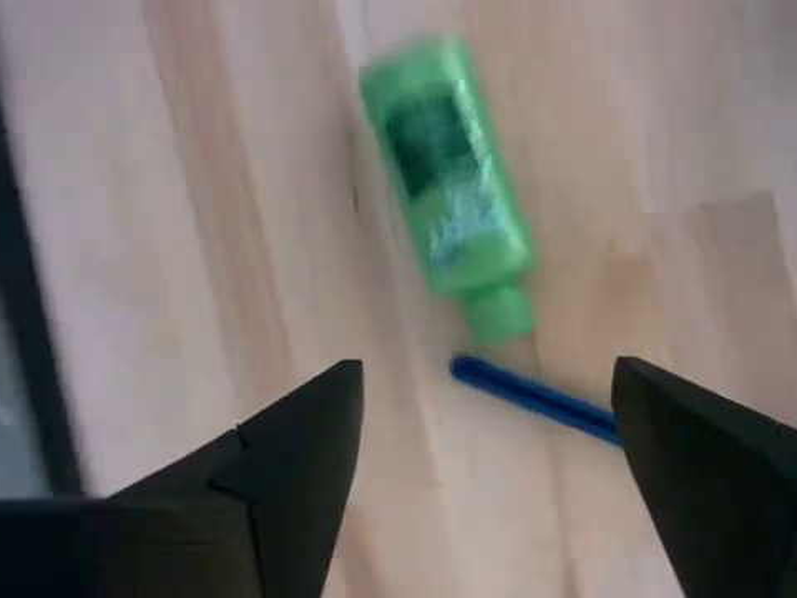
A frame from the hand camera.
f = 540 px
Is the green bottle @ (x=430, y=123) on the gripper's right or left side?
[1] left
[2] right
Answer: 1
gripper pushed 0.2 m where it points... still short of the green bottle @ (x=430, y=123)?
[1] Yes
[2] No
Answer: 2
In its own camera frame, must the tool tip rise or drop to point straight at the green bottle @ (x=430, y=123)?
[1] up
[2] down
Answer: 1
